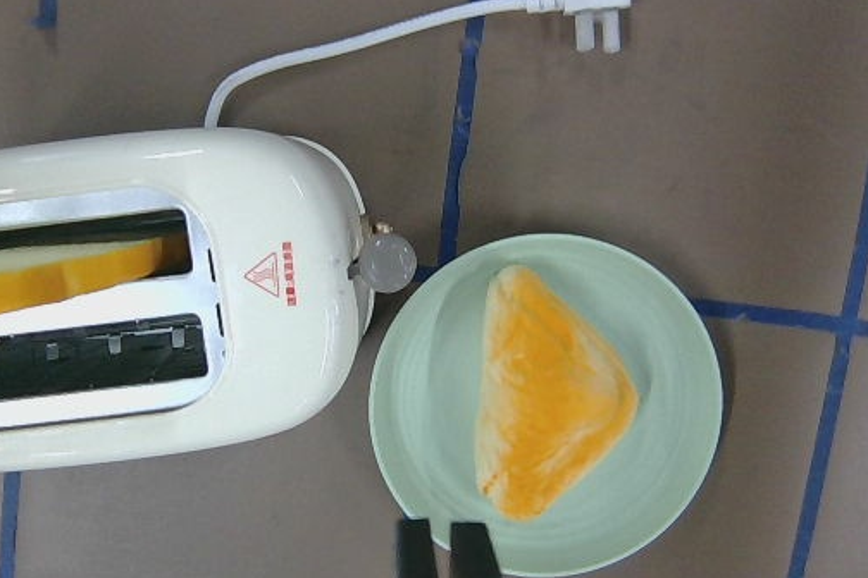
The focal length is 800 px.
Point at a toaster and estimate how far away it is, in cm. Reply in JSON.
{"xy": [224, 350], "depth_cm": 31.4}
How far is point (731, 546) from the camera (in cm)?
47.7
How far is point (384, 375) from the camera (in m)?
0.451
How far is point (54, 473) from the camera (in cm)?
48.6
